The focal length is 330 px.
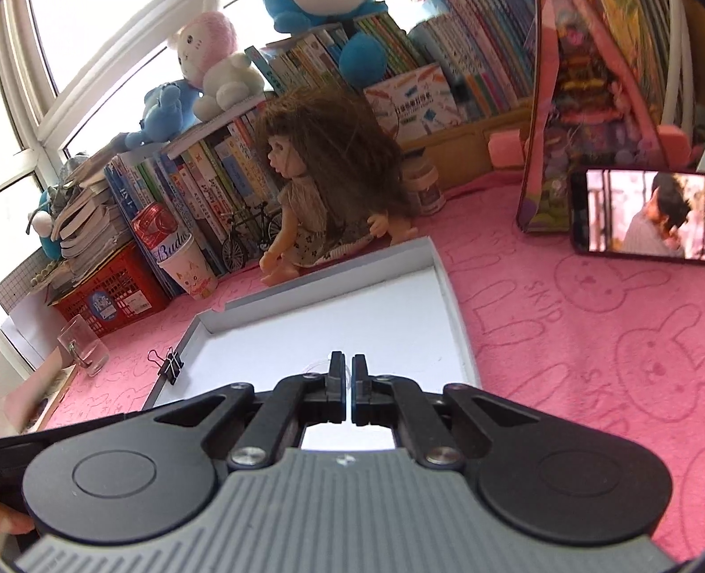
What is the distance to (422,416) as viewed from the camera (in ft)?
0.238

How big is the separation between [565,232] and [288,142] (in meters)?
0.322

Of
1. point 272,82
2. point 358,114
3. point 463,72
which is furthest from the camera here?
point 272,82

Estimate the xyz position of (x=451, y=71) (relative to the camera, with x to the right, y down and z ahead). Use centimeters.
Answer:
(14.3, -30.6, 38.6)

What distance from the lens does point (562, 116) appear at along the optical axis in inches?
8.88

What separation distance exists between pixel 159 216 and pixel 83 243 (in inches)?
9.55

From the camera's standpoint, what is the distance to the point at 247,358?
1.089ft

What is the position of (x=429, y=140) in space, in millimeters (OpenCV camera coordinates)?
(110, -206, 429)

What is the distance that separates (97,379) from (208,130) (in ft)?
1.585

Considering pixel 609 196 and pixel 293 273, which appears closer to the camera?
pixel 609 196

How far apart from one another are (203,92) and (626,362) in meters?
0.683

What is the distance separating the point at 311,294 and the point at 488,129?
33.9 centimetres

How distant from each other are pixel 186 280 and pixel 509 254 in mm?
476

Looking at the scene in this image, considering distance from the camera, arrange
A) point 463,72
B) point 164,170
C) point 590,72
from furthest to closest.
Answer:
1. point 164,170
2. point 463,72
3. point 590,72

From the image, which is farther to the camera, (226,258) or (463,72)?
(226,258)

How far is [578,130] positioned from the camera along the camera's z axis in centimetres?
22.6

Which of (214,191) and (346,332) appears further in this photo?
(214,191)

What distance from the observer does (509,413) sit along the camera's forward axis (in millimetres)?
73

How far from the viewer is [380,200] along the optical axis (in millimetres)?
379

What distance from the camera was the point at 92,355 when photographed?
0.475 metres

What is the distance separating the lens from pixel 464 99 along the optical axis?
1.318 feet

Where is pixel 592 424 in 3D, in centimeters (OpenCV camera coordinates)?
(14.0, 8.1, 14.4)

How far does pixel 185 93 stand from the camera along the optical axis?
0.493 metres
